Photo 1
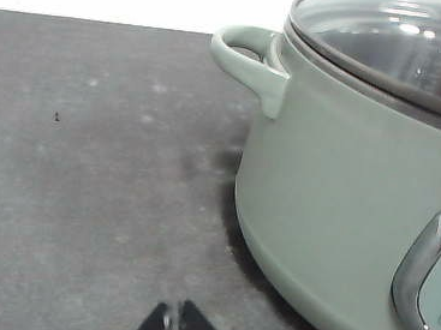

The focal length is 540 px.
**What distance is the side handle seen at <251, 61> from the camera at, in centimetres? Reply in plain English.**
Close to 27.3 centimetres.

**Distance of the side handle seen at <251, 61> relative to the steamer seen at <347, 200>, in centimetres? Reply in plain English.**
Just about 8.4 centimetres.

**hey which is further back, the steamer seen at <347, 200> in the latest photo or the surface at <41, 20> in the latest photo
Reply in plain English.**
The surface at <41, 20> in the latest photo, by depth.

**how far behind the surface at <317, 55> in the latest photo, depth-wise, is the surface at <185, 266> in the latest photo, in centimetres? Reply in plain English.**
The surface at <185, 266> in the latest photo is farther by 6.5 centimetres.

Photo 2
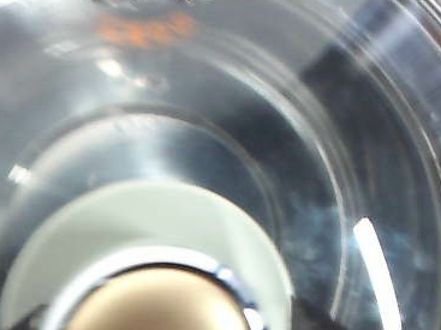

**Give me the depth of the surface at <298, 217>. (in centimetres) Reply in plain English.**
The depth is 25.6 centimetres.

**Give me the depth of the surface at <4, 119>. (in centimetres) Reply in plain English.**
21.8 centimetres.

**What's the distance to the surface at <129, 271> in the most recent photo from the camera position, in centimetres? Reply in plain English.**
That's 10.3 centimetres.

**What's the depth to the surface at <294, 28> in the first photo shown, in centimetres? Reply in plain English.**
Approximately 28.9 centimetres.

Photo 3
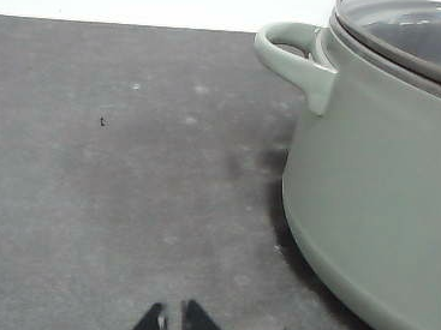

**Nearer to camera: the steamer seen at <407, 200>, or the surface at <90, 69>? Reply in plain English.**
Should be the steamer seen at <407, 200>.

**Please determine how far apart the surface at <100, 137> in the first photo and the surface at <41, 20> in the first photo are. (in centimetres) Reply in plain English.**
My estimate is 30.3 centimetres.

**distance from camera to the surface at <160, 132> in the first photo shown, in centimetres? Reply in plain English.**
Somewhere near 46.5 centimetres.

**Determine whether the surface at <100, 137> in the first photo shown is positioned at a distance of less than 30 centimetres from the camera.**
no

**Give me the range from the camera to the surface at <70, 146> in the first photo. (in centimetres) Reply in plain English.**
It's roughly 41.6 centimetres from the lens.

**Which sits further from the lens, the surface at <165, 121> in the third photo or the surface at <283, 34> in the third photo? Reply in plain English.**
The surface at <165, 121> in the third photo sits farther back.

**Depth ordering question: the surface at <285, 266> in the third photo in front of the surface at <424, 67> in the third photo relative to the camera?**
no

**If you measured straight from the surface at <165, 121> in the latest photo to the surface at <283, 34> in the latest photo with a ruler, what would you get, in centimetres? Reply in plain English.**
About 18.4 centimetres apart.

